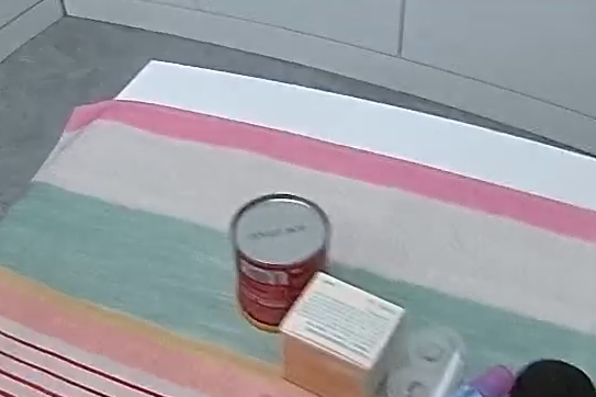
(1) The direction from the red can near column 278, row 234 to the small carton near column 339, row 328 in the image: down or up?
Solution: down
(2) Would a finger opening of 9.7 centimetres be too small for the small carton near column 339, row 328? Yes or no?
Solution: No.
